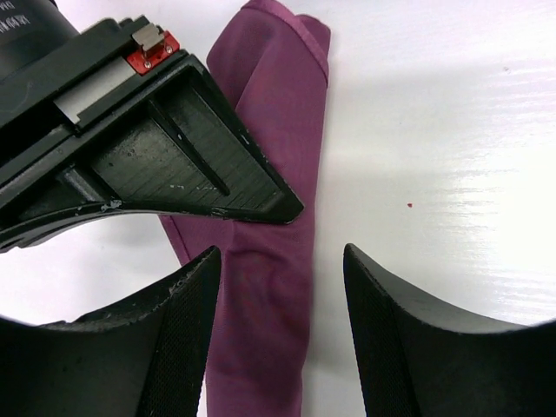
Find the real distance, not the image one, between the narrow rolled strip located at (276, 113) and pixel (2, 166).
About 11.3 cm.
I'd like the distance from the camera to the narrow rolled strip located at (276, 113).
About 17.1 cm.
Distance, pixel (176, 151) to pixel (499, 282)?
About 14.0 cm.
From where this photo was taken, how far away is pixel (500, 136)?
About 14.5 cm.
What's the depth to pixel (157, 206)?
About 12.9 cm.
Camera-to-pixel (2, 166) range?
About 10.7 cm.
